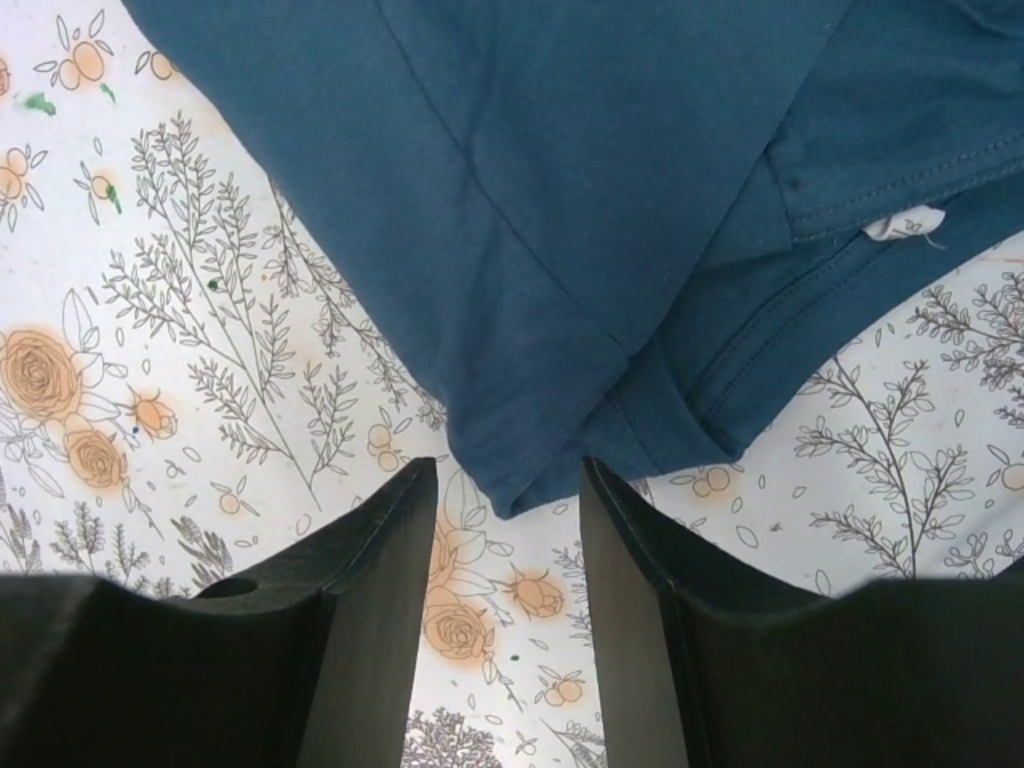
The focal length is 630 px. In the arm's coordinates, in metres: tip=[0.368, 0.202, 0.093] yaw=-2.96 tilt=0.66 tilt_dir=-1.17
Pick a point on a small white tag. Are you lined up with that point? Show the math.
Small white tag: at (922, 220)
Spot straight below the gripper: (539, 408)
Gap right in the picture ≈ 0.109 m
Gap up in the picture ≈ 0.059 m
Picture right, in the arm's axes = (cos(yaw), sin(yaw)) = (cos(-2.96), sin(-2.96)) = (-0.984, -0.181)
Picture up, in the arm's axes = (-sin(yaw), cos(yaw)) = (0.181, -0.984)
Move = gap right * picture right + gap up * picture up = 0.109 * (-0.984, -0.181) + 0.059 * (0.181, -0.984) = (-0.097, -0.078) m
Goal = tip + move = (0.368, 0.202) + (-0.097, -0.078) = (0.271, 0.124) m
Distance to move = sqrt((-0.097)^2 + (-0.078)^2) = 0.124 m
Lined up (within 0.02 m)? 0.124 >= 0.02, so no
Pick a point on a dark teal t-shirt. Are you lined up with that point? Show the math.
Dark teal t-shirt: at (592, 208)
Spot straight below the gripper: (539, 408)
Gap right in the picture ≈ 0.015 m
Gap up in the picture ≈ 0.062 m
Picture right, in the arm's axes = (cos(yaw), sin(yaw)) = (cos(-2.96), sin(-2.96)) = (-0.984, -0.181)
Picture up, in the arm's axes = (-sin(yaw), cos(yaw)) = (0.181, -0.984)
Move = gap right * picture right + gap up * picture up = 0.015 * (-0.984, -0.181) + 0.062 * (0.181, -0.984) = (-0.004, -0.064) m
Goal = tip + move = (0.368, 0.202) + (-0.004, -0.064) = (0.364, 0.138) m
Distance to move = sqrt((-0.004)^2 + (-0.064)^2) = 0.064 m
Lined up (within 0.02 m)? 0.064 >= 0.02, so no
